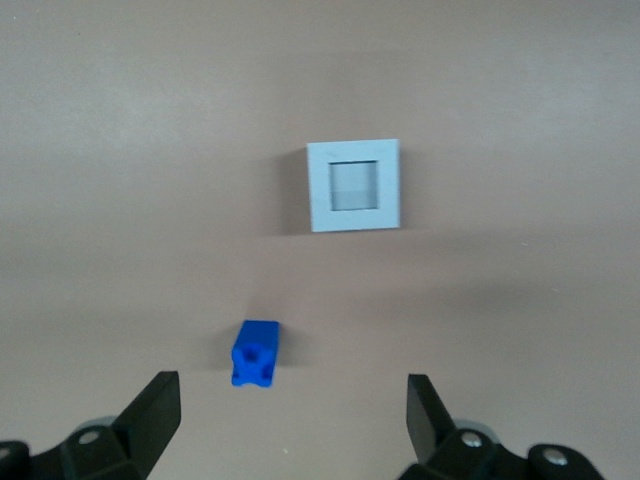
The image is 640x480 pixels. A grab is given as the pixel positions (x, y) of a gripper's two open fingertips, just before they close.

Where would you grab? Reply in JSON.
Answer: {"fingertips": [[226, 356], [283, 358]]}

